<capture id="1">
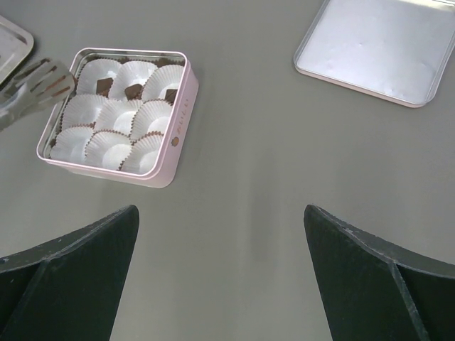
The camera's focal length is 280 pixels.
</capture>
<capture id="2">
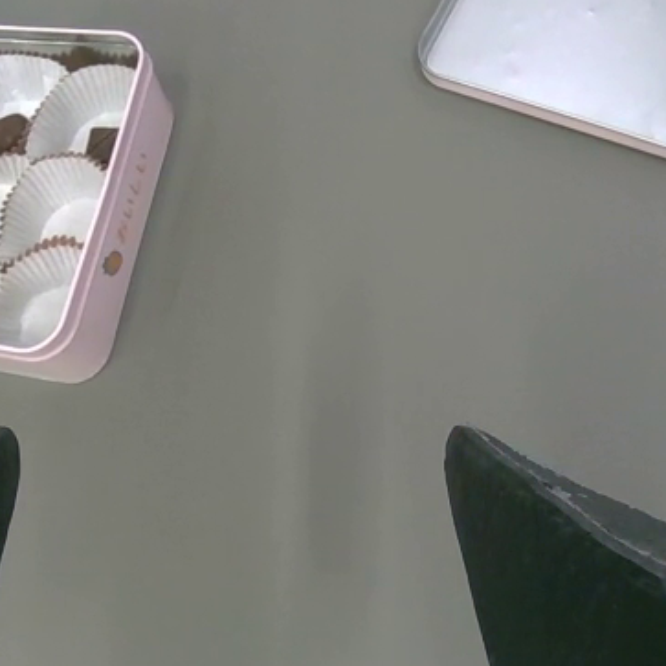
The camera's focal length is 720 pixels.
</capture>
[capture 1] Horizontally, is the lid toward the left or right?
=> Right.
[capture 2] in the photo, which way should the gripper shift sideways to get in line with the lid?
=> Right.
